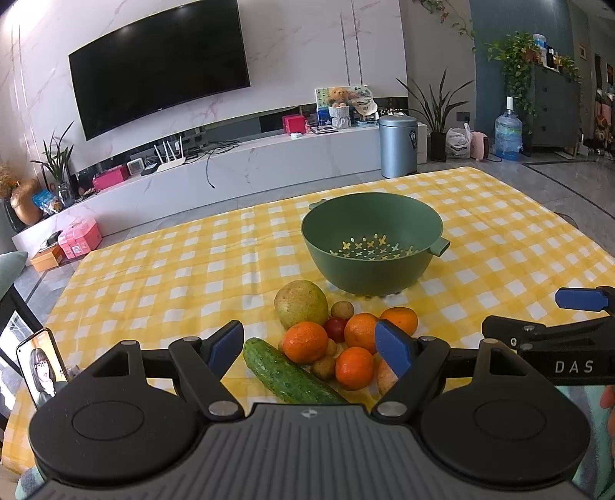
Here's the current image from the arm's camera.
Depth check: which is nearer the camera, the surface at <457, 137> or the surface at <289, 36>?
The surface at <289, 36>
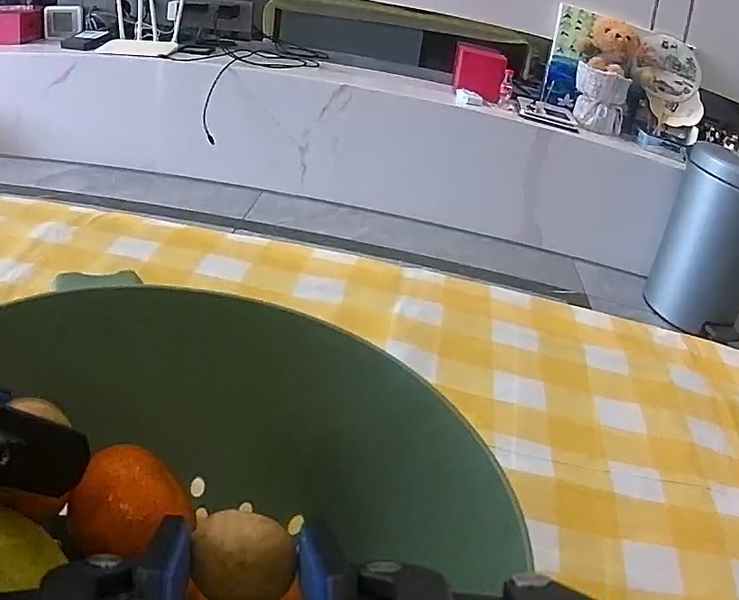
Depth check: which is nearer the camera, the surface at <253, 585> or the surface at <376, 340>?
The surface at <253, 585>
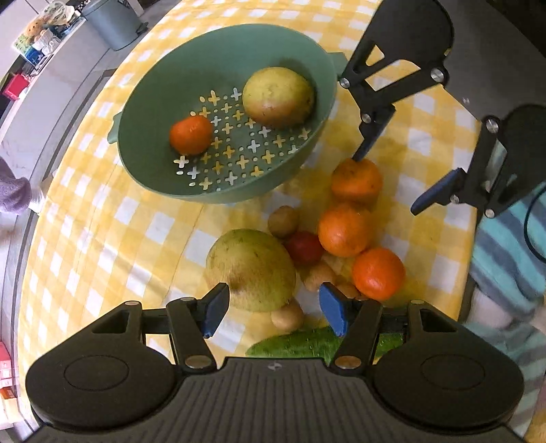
Depth check: which is nearer the camera, the surface at <301, 315> or the surface at <278, 191>?
The surface at <301, 315>
